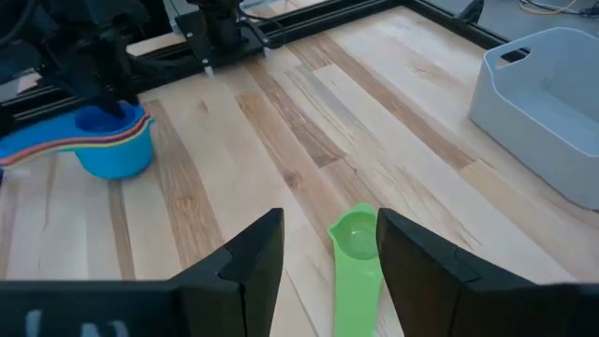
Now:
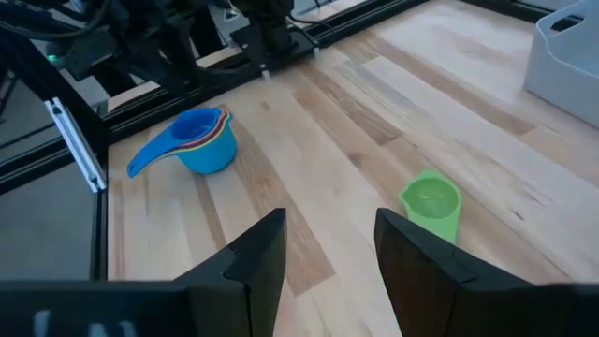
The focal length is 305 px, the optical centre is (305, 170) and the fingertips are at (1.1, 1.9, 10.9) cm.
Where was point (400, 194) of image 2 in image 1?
[331, 226]
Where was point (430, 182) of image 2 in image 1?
[364, 216]
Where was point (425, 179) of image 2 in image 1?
[359, 212]
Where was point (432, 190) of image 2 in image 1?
[364, 226]
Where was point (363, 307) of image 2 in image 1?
out of view
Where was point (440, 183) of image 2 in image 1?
[372, 218]
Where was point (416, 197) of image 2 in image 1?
[346, 232]
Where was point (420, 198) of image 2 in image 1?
[350, 234]
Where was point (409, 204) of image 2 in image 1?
[337, 240]
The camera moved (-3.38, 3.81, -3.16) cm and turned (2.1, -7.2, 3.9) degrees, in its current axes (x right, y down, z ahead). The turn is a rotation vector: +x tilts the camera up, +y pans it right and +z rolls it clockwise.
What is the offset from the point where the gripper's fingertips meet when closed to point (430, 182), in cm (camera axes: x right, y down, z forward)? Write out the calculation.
Same point in image 1: (364, 216)
Lens distortion: small
Without the rotation = (364, 216) rotated by (-2.1, 7.2, -3.9) degrees = (409, 224)
Disparity in y = 224 - 182 = 42 px
Pixels from centre = 224 - 170 = 54 px
Depth = (focal length * move down - pixels from centre * move ahead) / disparity = (305 * 3.81 - 54 * (-3.16)) / 42 = (1162.05 - (-170.64)) / 42 = 1332.69 / 42 = 31.7 cm
Right of the camera: about 13.2 cm
Down from the camera: about 1.2 cm
From the fingertips = (right, down, depth) - fingertips = (13.2, 1.2, 31.7) - (1.1, 1.9, 10.9) = (12.1, -0.7, 20.8) cm
Between the fingers? no
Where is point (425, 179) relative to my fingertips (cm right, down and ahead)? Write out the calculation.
Same point in image 1: (359, 212)
Lens distortion: small
Without the rotation = (359, 212) rotated by (-2.1, 7.2, -3.9) degrees = (403, 220)
Disparity in y = 220 - 179 = 41 px
Pixels from centre = 220 - 170 = 50 px
Depth = (focal length * move down - pixels from centre * move ahead) / disparity = (305 * 3.81 - 50 * (-3.16)) / 41 = (1162.05 - (-158)) / 41 = 1320.05 / 41 = 32.2 cm
Right of the camera = (x - centre x) * depth / focal length = (425 - 305) * 32.2 / 305 = 12.7 cm
Down from the camera = (y - centre y) * depth / focal length = (179 - 170) * 32.2 / 305 = 1.0 cm
From the fingertips = (right, down, depth) - fingertips = (12.7, 1.0, 32.2) - (1.1, 1.9, 10.9) = (11.6, -0.9, 21.3) cm
Between the fingers? no
